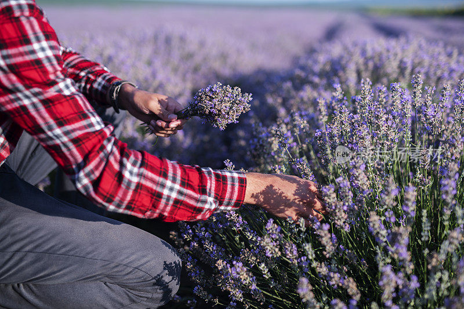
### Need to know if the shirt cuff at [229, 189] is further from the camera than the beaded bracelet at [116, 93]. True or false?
False.

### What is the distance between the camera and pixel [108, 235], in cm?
That's 87.2 cm.

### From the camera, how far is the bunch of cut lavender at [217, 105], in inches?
Roughly 34.7 in from the viewpoint.

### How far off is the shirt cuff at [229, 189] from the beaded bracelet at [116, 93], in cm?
Just about 43.7 cm.

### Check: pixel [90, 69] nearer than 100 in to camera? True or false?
True.

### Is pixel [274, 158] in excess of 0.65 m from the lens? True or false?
True.

